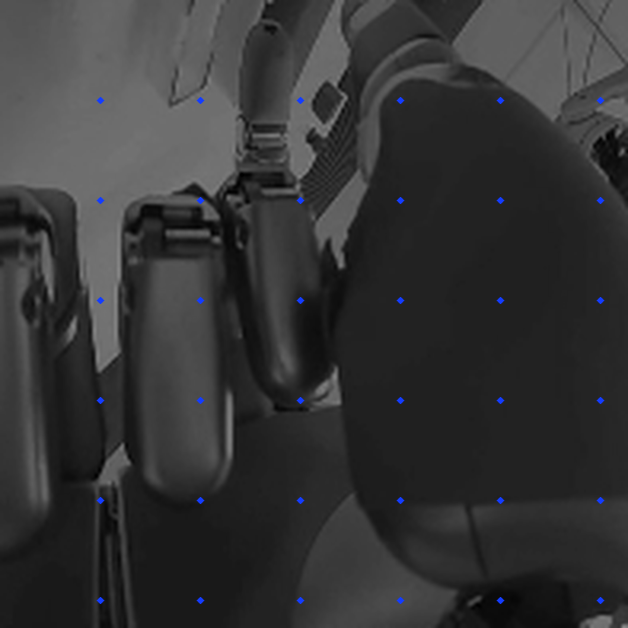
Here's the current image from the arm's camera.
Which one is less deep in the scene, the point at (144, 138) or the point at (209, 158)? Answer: The point at (144, 138)
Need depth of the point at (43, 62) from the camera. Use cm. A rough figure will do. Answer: About 10 centimetres
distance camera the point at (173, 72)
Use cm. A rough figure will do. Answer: About 13 centimetres
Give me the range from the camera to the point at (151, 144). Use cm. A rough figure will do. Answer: About 17 centimetres
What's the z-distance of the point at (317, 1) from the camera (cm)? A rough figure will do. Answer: About 14 centimetres
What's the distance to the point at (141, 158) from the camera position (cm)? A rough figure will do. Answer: About 17 centimetres
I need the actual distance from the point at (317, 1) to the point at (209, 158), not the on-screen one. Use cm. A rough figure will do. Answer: About 11 centimetres
